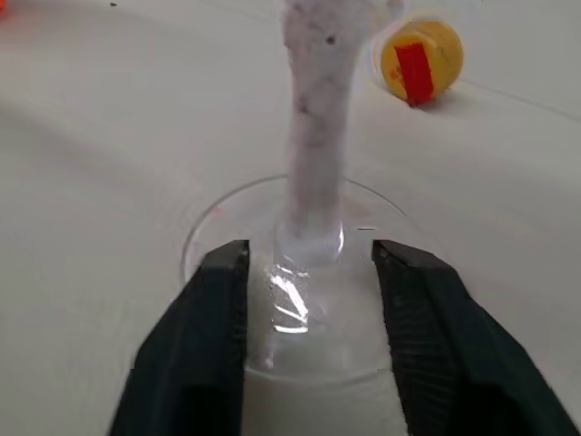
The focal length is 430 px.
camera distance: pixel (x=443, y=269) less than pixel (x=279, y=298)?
Yep.
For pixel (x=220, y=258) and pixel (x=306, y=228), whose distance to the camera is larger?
Pixel (x=306, y=228) lies farther out.
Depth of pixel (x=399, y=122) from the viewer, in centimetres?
Its depth is about 17.6 centimeters.
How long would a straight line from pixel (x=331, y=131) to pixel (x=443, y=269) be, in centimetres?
The distance is about 3.3 centimeters.
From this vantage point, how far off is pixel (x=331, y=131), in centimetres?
It's roughly 8.3 centimeters from the lens.
